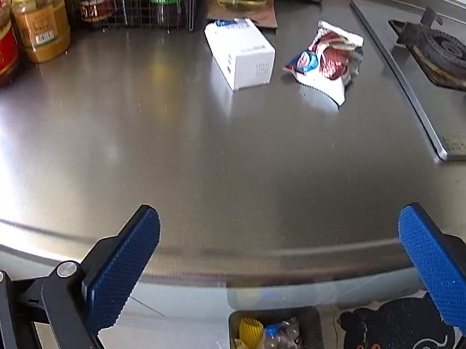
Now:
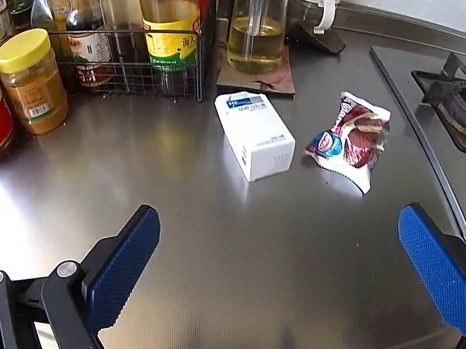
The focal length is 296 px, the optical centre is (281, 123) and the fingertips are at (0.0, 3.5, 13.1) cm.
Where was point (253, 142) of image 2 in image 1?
[237, 49]
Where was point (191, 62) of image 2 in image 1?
out of view
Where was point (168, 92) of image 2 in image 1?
[163, 24]
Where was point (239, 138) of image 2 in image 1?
[225, 50]
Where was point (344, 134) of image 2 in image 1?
[320, 51]
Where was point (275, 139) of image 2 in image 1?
[257, 48]
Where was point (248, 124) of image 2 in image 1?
[234, 39]
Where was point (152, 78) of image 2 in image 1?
[149, 10]
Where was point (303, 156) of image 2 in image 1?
[283, 73]
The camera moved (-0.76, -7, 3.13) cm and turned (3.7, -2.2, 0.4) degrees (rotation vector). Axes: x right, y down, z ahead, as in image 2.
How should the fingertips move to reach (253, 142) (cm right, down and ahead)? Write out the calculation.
Match in image 1: (237, 49)
Lens distortion: small
Corrected for the turn = (237, 49) rotated by (-3.7, 2.2, -0.4) degrees = (249, 70)
Disparity in y = 70 - 142 = -72 px
Pixels from centre = 70 - 123 = -53 px
Depth = (focal length * move down - pixels from centre * move ahead) / disparity = (296 * (-7) - (-53) * 3.13) / (-72) = (-2072 - (-165.89)) / (-72) = -1906.11 / (-72) = 26.5 cm
Right of the camera = (x - centre x) * depth / focal length = (253 - 281) * 26.5 / 296 = -2.5 cm
Down from the camera = (y - centre y) * depth / focal length = (142 - 123) * 26.5 / 296 = 1.7 cm
Offset = (right, down, depth) - fingertips = (-2.5, 1.7, 26.5) - (0.0, 3.5, 13.1) = (-2.5, -1.8, 13.4) cm
Between the fingers? no
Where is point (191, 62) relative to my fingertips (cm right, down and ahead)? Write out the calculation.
Match in image 1: out of view, so can't triangulate
Depth ~ 32.5 cm
Right of the camera ~ -10.4 cm
Down from the camera ~ -7.0 cm
Offset = (right, down, depth) - fingertips = (-10.4, -7.0, 32.5) - (0.0, 3.5, 13.1) = (-10.4, -10.5, 19.4) cm
Between the fingers? no
